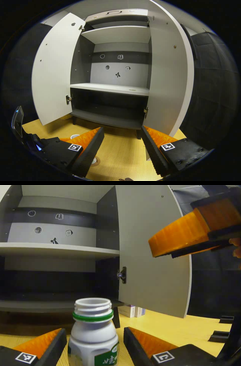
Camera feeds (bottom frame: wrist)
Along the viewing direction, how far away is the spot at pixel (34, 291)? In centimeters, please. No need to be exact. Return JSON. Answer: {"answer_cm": 48}
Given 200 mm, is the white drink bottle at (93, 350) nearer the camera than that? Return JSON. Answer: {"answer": true}
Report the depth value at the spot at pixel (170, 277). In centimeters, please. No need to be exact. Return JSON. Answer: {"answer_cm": 27}
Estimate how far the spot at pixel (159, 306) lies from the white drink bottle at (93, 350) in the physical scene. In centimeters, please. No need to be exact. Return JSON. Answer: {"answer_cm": 23}
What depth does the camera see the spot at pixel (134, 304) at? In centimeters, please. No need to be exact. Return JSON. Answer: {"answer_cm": 37}
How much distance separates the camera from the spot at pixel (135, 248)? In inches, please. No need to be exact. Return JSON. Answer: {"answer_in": 15}
